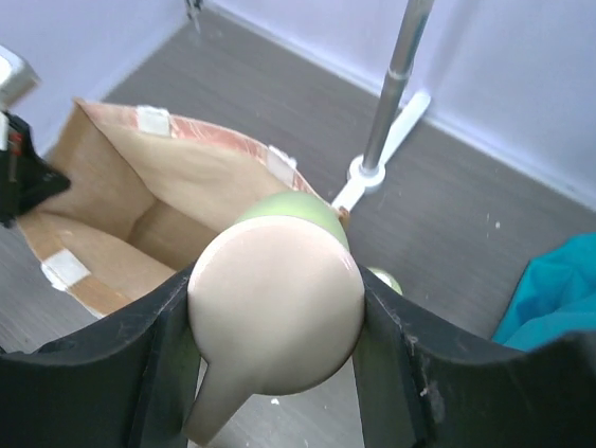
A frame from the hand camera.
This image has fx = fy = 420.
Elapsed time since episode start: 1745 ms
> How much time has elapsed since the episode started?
1745 ms
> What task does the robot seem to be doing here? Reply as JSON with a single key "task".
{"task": "moving a held item into or out of an open cardboard box"}
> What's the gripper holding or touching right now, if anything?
It's holding a rounded item with a pale pinkish-beige face and a light green part behind it.
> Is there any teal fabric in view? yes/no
Yes, at the right edge.
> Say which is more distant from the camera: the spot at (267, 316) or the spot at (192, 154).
The spot at (192, 154).
